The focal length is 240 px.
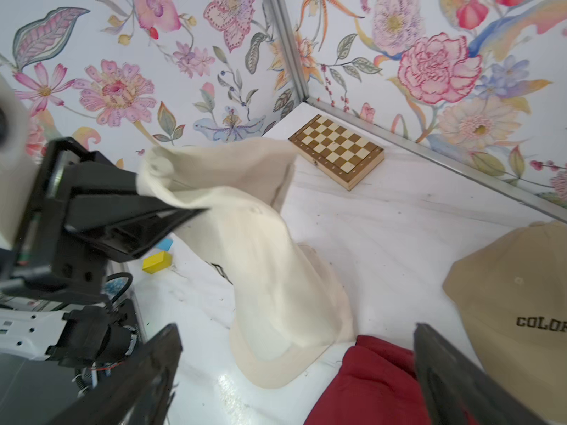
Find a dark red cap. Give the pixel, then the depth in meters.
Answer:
(372,383), 0.287 meters

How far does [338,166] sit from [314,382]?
0.40 meters

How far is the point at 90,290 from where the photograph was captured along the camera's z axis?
15.8 centimetres

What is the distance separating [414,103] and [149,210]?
1.857 ft

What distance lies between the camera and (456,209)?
44.1 centimetres

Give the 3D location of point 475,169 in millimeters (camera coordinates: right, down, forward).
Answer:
(411, -87, 483)

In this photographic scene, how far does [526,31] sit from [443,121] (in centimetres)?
18.7

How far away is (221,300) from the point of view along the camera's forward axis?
0.52 meters

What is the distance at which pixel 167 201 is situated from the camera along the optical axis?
0.425ft

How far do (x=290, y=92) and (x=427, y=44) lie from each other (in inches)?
19.06

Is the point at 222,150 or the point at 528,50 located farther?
the point at 528,50

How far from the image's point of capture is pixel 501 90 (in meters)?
0.37

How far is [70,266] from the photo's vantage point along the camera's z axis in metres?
0.14

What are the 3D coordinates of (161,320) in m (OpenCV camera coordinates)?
(-0.268, 0.222, 0.549)

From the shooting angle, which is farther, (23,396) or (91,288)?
(23,396)

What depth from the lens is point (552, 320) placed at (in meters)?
0.28

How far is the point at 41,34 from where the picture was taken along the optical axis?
459 millimetres

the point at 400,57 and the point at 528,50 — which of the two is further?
the point at 400,57
